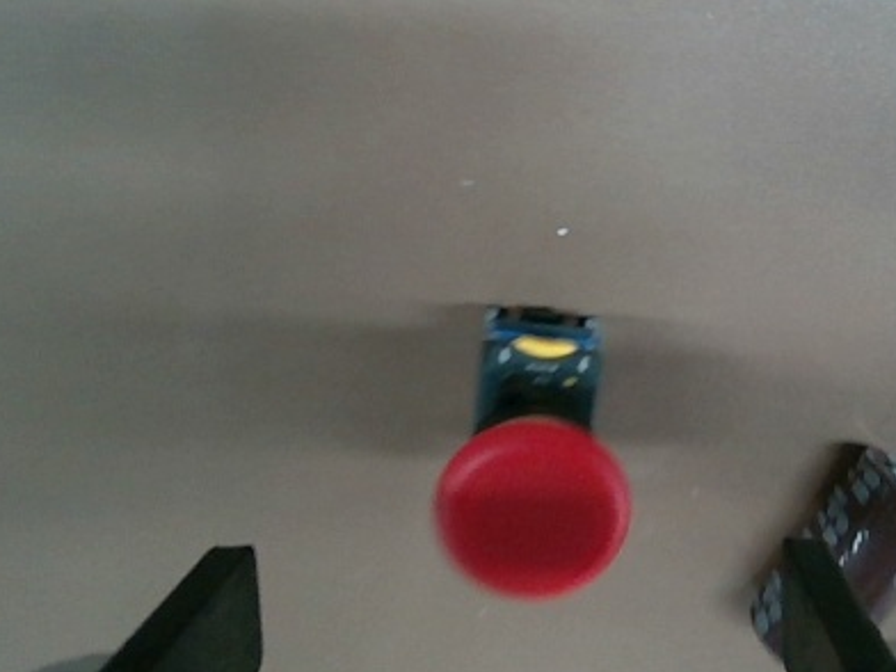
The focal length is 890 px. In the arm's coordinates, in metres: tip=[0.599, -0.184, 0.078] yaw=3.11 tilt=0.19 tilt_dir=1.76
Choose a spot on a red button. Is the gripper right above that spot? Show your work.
Red button: at (531, 497)
Where the gripper would land: (525, 541)
Offset right in the picture ≈ 0.002 m
Offset up in the picture ≈ 0.009 m
Picture right, in the arm's axes = (cos(yaw), sin(yaw)) = (cos(3.11), sin(3.11)) = (-1.000, 0.032)
Picture up, in the arm's axes = (-sin(yaw), cos(yaw)) = (-0.032, -1.000)
Move = offset right * picture right + offset up * picture up = 0.002 * (-1.000, 0.032) + 0.009 * (-0.032, -1.000) = (-0.002, -0.009) m
Goal = tip + move = (0.599, -0.184) + (-0.002, -0.009) = (0.597, -0.193) m
Distance to move = sqrt((-0.002)^2 + (-0.009)^2) = 0.009 m
Lined up (within 0.02 m)? 0.009 < 0.02, so yes
